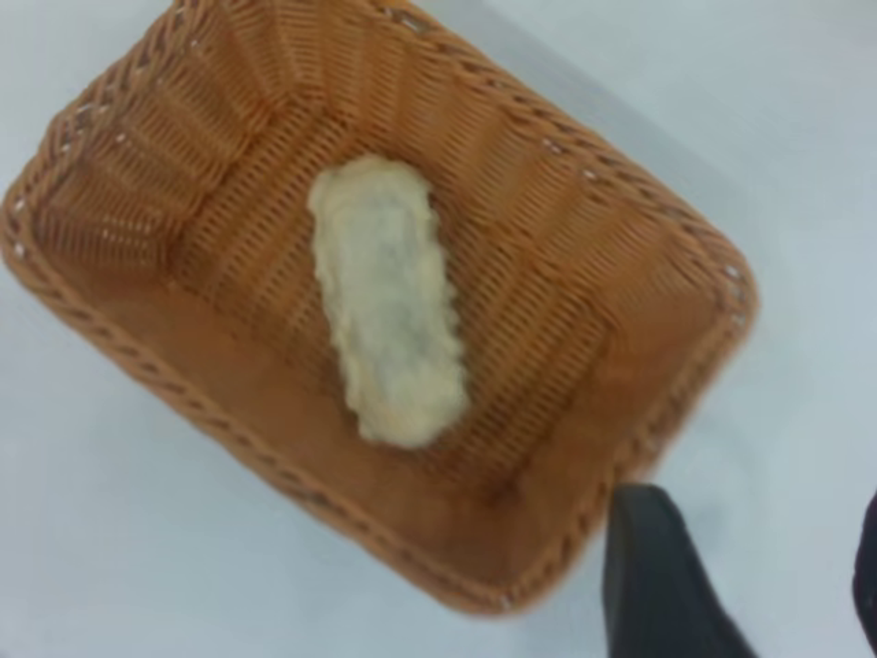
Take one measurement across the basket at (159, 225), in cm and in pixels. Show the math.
Physical size ≈ 29.2 cm
Edge pixels: (111, 67), (645, 468)
Size in the image = sqrt((645 - 111)^2 + (468 - 67)^2) = 668 px
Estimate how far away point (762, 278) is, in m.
0.460
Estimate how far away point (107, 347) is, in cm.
36.3
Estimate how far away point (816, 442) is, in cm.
45.0
